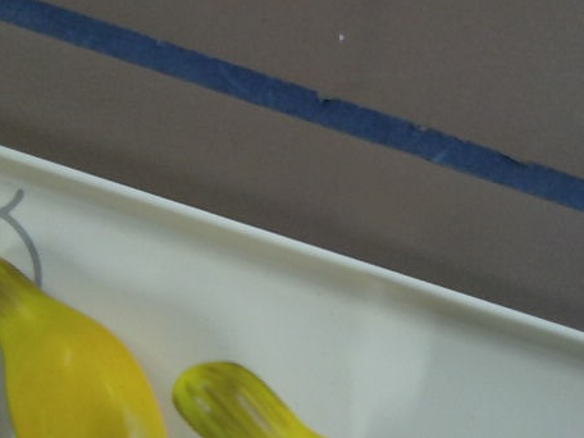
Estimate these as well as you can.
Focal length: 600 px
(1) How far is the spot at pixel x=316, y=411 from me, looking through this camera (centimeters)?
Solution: roughly 18.5 cm
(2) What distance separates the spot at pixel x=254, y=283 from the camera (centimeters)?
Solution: roughly 18.6 cm
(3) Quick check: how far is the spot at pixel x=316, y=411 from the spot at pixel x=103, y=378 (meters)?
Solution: roughly 0.066 m
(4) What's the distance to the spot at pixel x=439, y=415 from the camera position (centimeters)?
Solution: roughly 18.5 cm
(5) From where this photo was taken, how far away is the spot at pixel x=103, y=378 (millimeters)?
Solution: roughly 161 mm
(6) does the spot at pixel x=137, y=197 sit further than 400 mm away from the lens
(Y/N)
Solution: N
